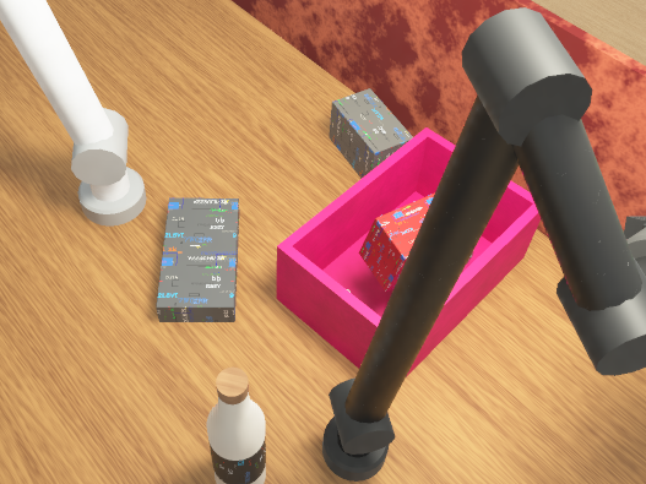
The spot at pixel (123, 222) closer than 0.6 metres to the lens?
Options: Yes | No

No

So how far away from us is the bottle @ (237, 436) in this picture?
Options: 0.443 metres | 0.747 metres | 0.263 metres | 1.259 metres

0.747 metres

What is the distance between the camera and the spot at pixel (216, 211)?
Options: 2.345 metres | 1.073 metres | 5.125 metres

1.073 metres

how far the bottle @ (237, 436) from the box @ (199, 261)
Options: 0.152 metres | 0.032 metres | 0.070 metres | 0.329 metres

0.329 metres

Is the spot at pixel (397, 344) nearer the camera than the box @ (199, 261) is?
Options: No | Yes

Yes

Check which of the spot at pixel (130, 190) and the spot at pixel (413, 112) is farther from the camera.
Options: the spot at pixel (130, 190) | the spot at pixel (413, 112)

the spot at pixel (413, 112)

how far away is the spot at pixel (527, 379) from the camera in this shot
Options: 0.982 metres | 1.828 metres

0.982 metres

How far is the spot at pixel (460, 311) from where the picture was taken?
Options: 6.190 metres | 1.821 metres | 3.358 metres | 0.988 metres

0.988 metres

